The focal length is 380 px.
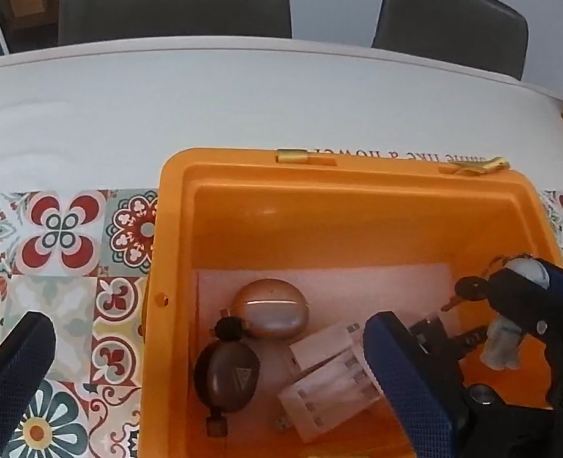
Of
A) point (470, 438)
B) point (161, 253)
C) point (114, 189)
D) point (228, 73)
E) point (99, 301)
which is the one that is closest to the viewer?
point (470, 438)

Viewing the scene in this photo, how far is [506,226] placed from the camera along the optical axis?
0.932 feet

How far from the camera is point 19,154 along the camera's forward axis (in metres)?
0.362

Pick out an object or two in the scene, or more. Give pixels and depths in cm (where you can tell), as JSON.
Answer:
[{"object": "clear charger", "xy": [330, 379]}, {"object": "rose-gold oval case", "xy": [269, 303], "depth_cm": 29.2}, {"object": "white table", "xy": [92, 111], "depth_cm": 41.4}, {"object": "dark brown oval case", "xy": [227, 375], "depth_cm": 24.2}]

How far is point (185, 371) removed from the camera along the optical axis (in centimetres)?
16.9

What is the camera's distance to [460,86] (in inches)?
23.24

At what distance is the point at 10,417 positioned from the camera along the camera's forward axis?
0.223 feet

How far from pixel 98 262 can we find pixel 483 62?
78.1 cm

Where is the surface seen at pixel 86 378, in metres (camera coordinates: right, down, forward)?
(-0.157, 0.128, 0.266)

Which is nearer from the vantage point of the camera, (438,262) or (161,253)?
(161,253)

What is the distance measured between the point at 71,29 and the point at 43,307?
451 mm

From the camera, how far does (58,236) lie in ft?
1.064

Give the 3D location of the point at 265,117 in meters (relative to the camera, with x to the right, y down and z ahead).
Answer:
(-0.018, -0.138, 0.454)

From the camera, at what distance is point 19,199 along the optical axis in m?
0.334

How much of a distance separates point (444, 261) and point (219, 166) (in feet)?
0.863

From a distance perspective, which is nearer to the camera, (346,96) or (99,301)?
(99,301)

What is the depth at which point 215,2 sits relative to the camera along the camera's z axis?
0.507m

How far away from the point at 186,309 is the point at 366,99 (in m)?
0.432
